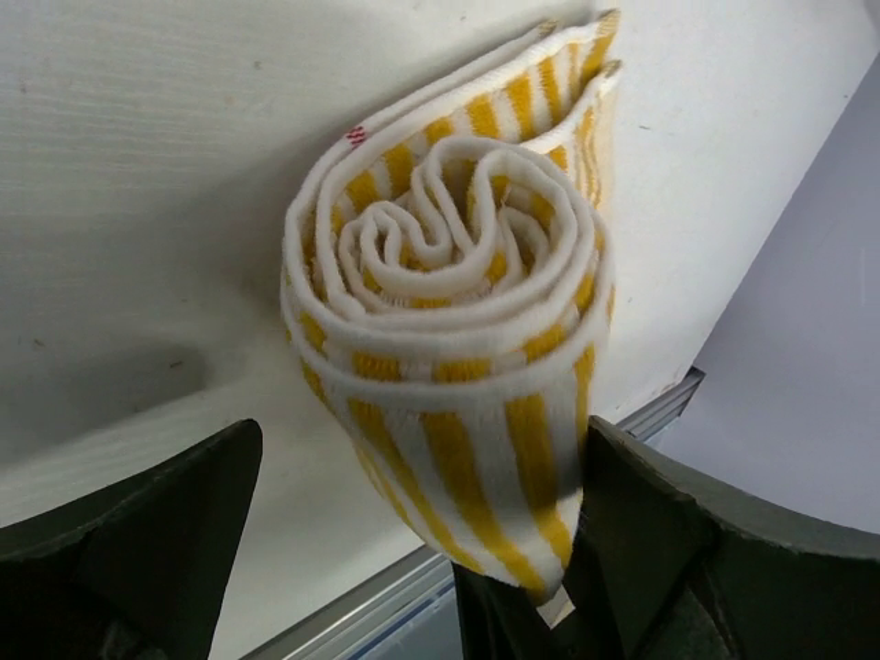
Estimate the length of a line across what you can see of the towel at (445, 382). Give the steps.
Real size ≈ 13.8 cm
Edges: (441, 552), (453, 74)
Size in the image = √((453 − 441)² + (552 − 74)²) = 478 px
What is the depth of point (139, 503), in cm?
8.8
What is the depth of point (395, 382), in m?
0.109
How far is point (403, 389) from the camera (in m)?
0.109
